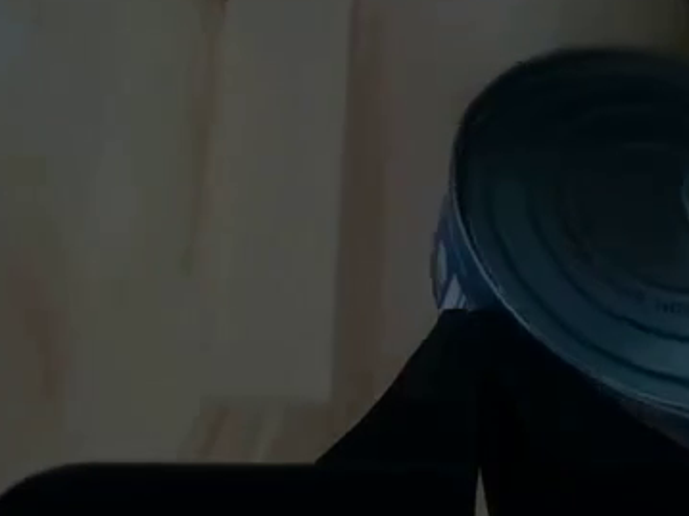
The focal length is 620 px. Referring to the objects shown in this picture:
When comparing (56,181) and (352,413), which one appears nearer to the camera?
(352,413)

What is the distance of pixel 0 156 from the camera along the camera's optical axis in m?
0.231

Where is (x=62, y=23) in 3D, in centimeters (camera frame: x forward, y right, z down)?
(23.5, -10.3, -8.6)

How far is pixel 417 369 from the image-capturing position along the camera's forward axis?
0.262ft

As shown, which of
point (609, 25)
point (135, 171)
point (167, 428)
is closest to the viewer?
point (609, 25)

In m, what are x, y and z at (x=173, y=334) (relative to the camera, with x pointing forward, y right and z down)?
(0.195, -0.051, 0.023)

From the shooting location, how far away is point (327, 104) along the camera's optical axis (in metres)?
0.193

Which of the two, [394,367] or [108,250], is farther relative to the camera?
[108,250]

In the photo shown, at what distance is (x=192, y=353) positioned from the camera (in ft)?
0.630

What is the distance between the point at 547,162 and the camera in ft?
0.373

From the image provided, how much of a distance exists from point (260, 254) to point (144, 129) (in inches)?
2.47

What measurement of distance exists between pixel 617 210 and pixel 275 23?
0.138 meters

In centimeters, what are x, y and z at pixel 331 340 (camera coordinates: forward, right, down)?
(17.9, -0.3, 2.3)

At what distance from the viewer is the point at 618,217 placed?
108 millimetres

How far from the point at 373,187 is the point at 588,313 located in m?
0.093

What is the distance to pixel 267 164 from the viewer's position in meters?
0.196

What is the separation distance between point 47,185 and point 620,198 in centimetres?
18.9

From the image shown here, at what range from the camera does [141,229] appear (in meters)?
0.206

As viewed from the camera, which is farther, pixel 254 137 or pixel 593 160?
pixel 254 137

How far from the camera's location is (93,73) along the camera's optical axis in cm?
22.5

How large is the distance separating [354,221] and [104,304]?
8.5 centimetres

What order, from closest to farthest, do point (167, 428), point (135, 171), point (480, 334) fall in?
point (480, 334) → point (167, 428) → point (135, 171)

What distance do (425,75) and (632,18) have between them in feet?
0.202
